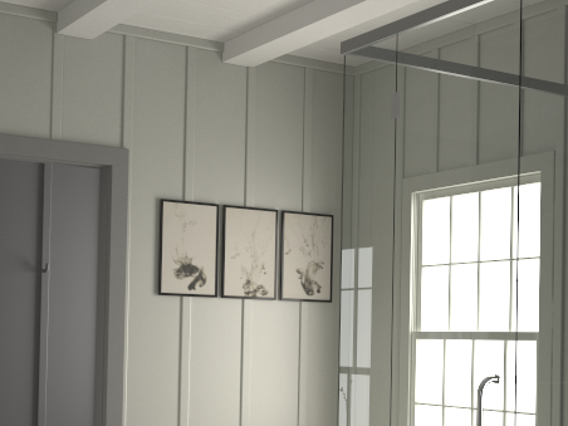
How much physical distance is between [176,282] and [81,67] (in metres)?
1.09

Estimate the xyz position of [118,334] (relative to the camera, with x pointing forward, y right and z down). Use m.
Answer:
(5.18, -0.77, 0.57)

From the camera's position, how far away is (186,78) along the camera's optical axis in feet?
18.1

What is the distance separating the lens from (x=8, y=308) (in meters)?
6.28

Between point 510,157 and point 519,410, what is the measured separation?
715mm

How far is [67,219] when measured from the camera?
256 inches

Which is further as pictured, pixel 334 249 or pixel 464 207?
pixel 334 249

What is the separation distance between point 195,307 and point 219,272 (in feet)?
0.72

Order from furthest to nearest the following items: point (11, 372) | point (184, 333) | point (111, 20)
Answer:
point (11, 372) > point (184, 333) > point (111, 20)

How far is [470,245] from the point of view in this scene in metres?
3.28

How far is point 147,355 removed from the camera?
5.27m

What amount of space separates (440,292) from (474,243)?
21 centimetres

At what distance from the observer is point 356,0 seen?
4.63 meters

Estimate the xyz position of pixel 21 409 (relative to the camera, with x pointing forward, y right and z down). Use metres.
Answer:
(6.26, -1.48, 1.11)

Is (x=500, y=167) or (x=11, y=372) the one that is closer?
(x=500, y=167)

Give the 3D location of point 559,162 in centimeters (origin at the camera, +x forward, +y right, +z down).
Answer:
(299, 74, -13)

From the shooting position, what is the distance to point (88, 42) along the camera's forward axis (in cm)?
527

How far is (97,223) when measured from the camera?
21.6 feet

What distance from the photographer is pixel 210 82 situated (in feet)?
18.3

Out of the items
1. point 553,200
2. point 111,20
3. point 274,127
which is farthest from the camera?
point 274,127

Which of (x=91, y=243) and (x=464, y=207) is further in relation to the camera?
(x=91, y=243)

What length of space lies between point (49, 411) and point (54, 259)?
0.87 meters

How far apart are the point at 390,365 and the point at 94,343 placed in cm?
330
